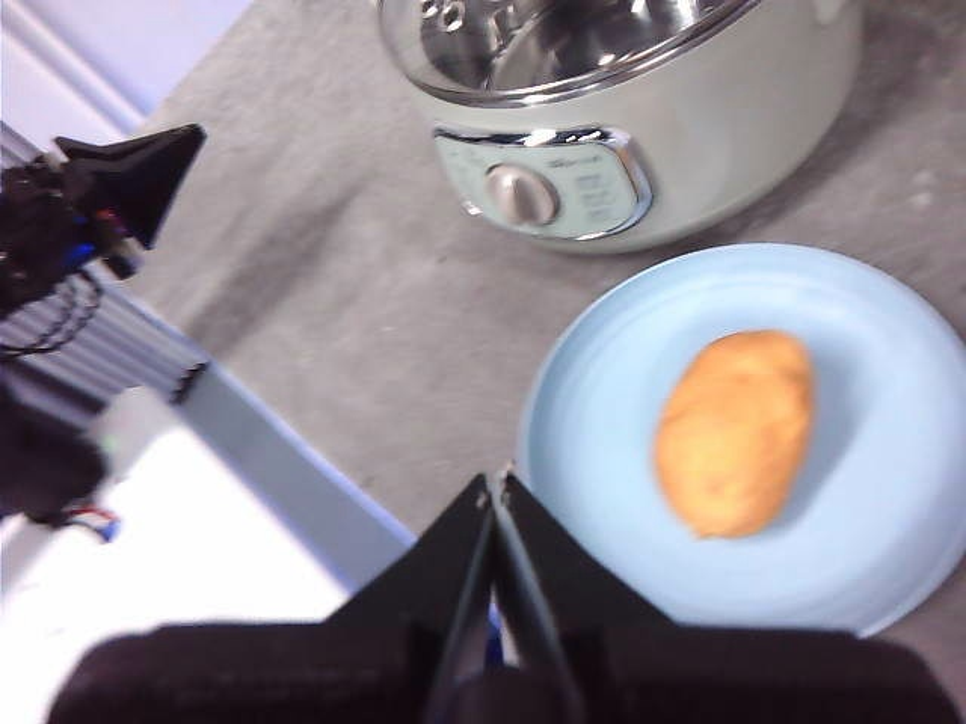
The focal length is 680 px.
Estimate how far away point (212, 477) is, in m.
0.460
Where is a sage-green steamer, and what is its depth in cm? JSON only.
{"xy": [604, 134], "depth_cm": 30.9}
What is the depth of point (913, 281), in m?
0.334
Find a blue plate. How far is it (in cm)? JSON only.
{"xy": [604, 394], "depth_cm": 36.5}
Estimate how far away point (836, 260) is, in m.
0.329
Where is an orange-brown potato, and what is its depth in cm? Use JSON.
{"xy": [738, 432], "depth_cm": 27.5}
